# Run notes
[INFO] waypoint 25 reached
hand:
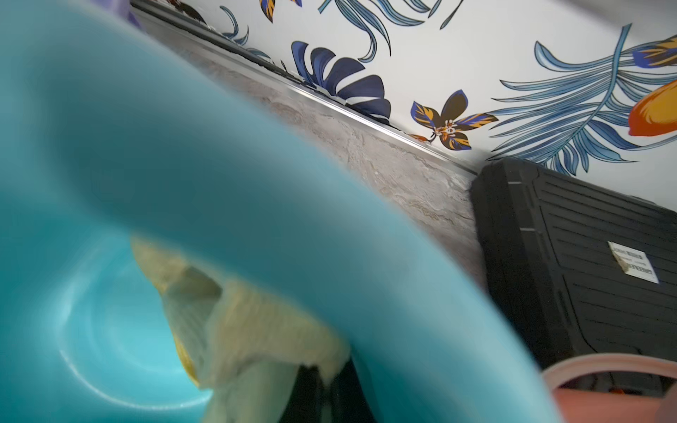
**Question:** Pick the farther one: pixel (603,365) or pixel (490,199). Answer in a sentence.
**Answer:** Ranking pixel (603,365) and pixel (490,199) by depth, the farther comes out as pixel (490,199).

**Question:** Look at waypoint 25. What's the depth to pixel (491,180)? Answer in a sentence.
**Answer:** Pixel (491,180) sits 35.6 cm from the camera.

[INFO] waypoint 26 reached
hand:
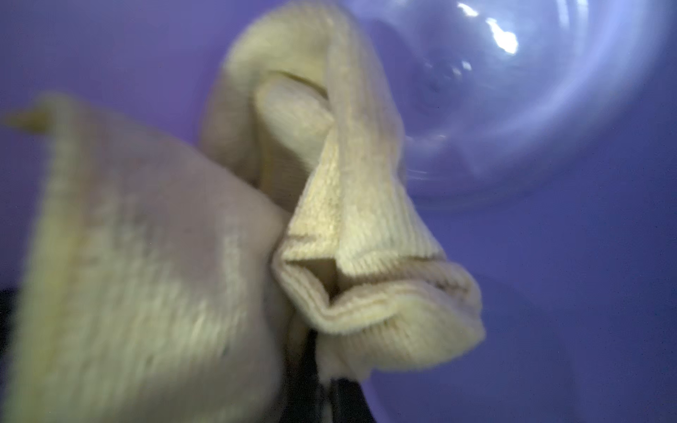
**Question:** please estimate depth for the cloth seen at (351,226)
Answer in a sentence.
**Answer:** The distance between the lens and the cloth seen at (351,226) is 6.3 cm.

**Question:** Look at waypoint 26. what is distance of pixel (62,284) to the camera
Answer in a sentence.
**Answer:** The z-distance from the camera to pixel (62,284) is 5.1 cm.

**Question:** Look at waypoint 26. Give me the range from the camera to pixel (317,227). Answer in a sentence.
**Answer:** The estimated depth of pixel (317,227) from the camera is 6.7 cm.

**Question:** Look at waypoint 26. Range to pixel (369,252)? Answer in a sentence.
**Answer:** Seen from the camera, pixel (369,252) lies at a depth of 6.3 cm.

